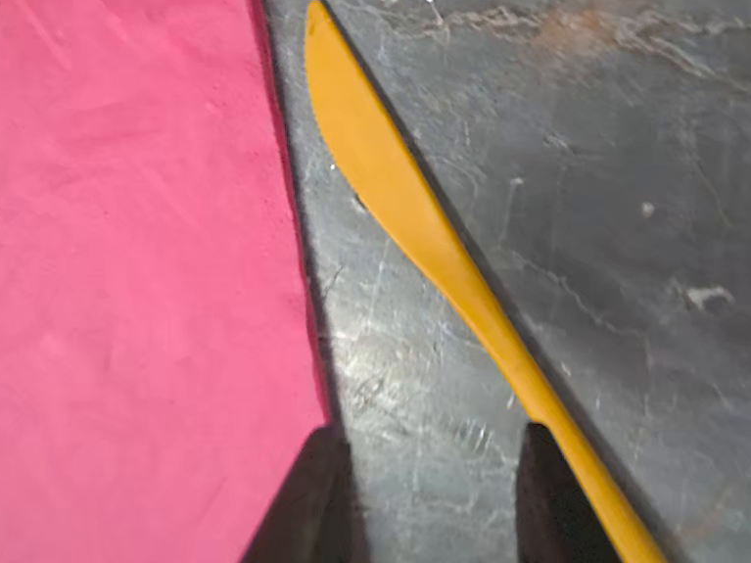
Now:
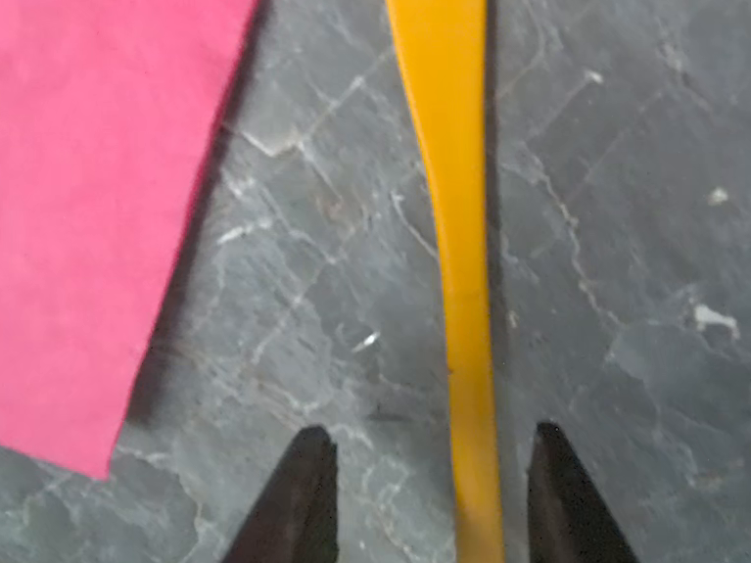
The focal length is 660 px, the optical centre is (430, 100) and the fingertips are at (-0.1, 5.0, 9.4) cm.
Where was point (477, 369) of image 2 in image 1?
[560, 418]
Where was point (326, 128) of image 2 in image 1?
[378, 304]
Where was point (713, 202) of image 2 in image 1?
[646, 214]
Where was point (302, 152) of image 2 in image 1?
[372, 327]
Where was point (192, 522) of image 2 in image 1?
out of view
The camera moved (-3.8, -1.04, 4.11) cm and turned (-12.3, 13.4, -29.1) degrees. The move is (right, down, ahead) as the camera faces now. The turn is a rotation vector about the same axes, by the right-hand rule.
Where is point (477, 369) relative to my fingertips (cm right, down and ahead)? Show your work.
In image 1: (560, 418)
Lens distortion: small
With the camera's turn undone = (560, 418) rotated by (12.3, -13.4, 29.1) degrees = (281, 248)
Parallax in x = 281 - 477 = -196 px
Pixels from centre = 281 - 430 = -149 px
Depth = (focal length * move right - pixels from centre * move ahead) / parallax = (660 * (-3.8) - (-149) * 4.11) / (-196) = (-2508 - (-612.39)) / (-196) = -1895.61 / (-196) = 9.7 cm
Right of the camera: about 0.7 cm
Down from the camera: about 3.7 cm
Offset = (right, down, depth) - fingertips = (0.7, 3.7, 9.7) - (-0.1, 5.0, 9.4) = (0.8, -1.3, 0.3) cm
Between the fingers? maybe
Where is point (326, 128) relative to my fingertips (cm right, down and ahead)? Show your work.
In image 1: (378, 304)
Lens distortion: small
With the camera's turn undone = (378, 304) rotated by (12.3, -13.4, 29.1) degrees = (166, 78)
Parallax in x = 166 - 326 = -160 px
Pixels from centre = 166 - 430 = -264 px
Depth = (focal length * move right - pixels from centre * move ahead) / parallax = (660 * (-3.8) - (-264) * 4.11) / (-160) = (-2508 - (-1085.04)) / (-160) = -1422.96 / (-160) = 8.9 cm
Right of the camera = (x - centre x) * depth / focal length = (326 - 430) * 8.9 / 660 = -1.4 cm
Down from the camera = (y - centre y) * depth / focal length = (128 - 100) * 8.9 / 660 = 0.4 cm
Offset = (right, down, depth) - fingertips = (-1.4, 0.4, 8.9) - (-0.1, 5.0, 9.4) = (-1.3, -4.6, -0.5) cm
Between the fingers? no
